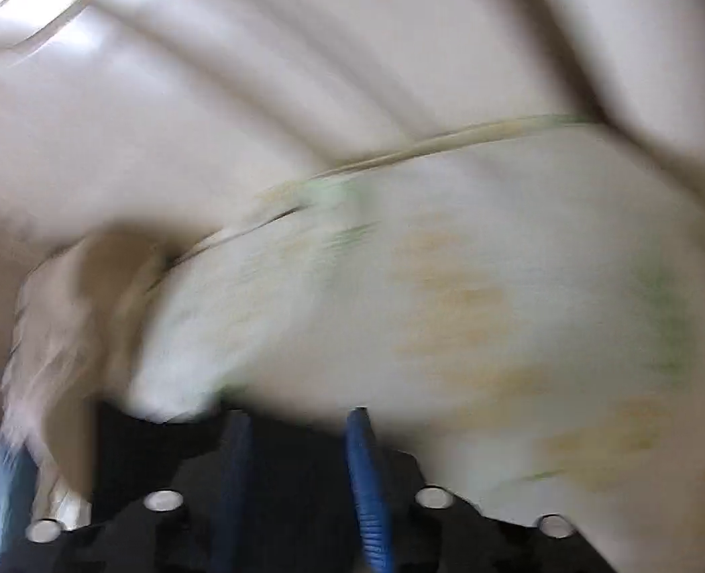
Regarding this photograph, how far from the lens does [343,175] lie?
24.2 centimetres

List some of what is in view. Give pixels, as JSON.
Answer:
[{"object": "pants", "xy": [162, 427]}]

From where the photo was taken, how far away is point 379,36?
0.577ft

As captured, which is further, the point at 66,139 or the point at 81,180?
the point at 81,180

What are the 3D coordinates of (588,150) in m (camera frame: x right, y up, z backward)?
(0.097, 0.057, -0.143)

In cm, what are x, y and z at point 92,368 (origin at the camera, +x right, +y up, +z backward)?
(-30.8, -9.3, -41.6)

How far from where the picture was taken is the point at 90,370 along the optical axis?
1.364 ft

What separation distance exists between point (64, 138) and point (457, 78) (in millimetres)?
365

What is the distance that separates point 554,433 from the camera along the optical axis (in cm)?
10.4

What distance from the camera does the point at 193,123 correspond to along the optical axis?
10.43 inches

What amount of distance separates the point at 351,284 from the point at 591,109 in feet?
0.499

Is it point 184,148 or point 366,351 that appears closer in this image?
point 366,351

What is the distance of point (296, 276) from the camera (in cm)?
23.3

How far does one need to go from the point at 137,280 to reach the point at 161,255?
48 mm

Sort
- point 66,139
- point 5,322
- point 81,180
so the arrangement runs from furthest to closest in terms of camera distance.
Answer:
1. point 5,322
2. point 81,180
3. point 66,139

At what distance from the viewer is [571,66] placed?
152 mm

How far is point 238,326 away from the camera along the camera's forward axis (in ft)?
0.851

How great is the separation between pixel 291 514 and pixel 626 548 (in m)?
0.124
